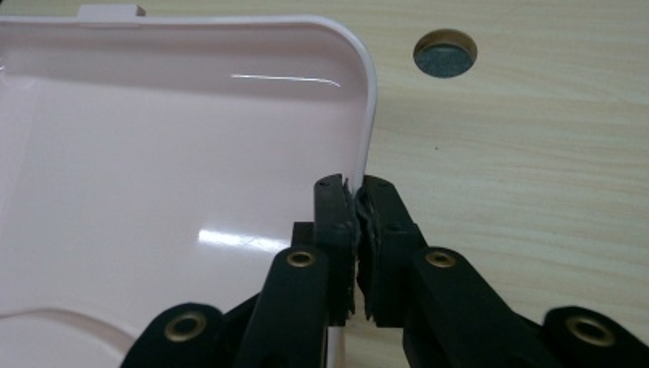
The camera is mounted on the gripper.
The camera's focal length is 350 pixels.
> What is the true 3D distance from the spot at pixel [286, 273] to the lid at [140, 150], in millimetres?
Straight line: 176 millimetres.
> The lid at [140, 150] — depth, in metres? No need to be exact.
Looks like 0.21 metres.
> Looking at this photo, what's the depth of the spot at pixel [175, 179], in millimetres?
Somewhere near 199 millimetres.
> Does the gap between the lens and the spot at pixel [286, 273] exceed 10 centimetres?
nope
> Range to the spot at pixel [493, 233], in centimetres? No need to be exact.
Roughly 23 centimetres.
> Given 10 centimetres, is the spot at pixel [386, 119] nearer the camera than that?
nope
